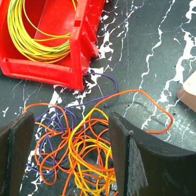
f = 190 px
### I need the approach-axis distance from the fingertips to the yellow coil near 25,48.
12 cm

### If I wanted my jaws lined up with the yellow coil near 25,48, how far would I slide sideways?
Left by 6 cm

